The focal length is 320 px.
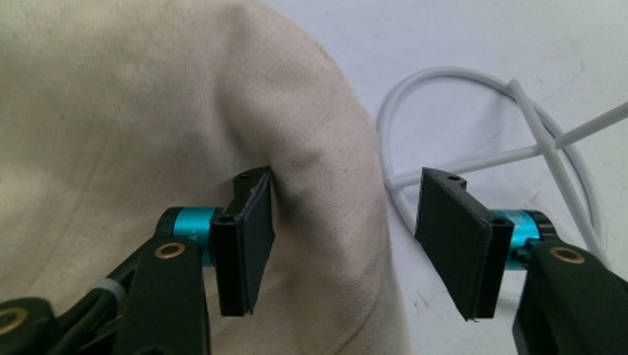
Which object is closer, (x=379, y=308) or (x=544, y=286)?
(x=544, y=286)

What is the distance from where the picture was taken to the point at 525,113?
0.202 m

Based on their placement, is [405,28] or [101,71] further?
[405,28]

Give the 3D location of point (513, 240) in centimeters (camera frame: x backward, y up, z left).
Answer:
(-7.4, -1.5, -4.6)

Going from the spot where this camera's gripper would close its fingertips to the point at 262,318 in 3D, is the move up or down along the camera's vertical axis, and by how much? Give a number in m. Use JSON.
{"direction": "down", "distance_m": 0.038}

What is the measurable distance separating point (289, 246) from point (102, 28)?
0.072 m

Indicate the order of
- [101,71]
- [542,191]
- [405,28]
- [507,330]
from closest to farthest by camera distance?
[101,71] < [507,330] < [542,191] < [405,28]

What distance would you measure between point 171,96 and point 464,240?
0.085 meters

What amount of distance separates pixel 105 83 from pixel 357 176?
72 mm

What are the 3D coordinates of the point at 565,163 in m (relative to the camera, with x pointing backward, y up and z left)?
(-0.194, 0.009, -0.153)

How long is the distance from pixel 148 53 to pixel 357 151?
62mm

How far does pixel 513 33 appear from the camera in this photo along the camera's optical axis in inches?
9.48

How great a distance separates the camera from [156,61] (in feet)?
0.277

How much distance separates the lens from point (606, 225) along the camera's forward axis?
0.182 m

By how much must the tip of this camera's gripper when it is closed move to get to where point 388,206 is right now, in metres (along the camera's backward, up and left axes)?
(-0.034, -0.006, -0.025)

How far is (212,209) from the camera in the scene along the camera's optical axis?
3.03 inches

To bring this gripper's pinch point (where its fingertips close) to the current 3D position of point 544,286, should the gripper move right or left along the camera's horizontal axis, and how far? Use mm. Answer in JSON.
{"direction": "right", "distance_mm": 32}

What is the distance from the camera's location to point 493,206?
0.541ft

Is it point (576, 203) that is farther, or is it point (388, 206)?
point (576, 203)

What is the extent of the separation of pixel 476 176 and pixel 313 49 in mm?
118

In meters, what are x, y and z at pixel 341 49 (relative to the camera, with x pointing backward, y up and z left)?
(-0.181, 0.072, -0.015)

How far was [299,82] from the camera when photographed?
9.4cm

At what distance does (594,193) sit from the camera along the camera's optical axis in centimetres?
18.9

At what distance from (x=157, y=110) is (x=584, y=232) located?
0.214m

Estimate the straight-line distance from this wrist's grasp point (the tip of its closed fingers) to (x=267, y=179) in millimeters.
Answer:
39

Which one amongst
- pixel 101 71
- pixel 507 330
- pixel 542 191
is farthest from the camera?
pixel 542 191

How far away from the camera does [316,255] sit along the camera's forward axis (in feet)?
0.294
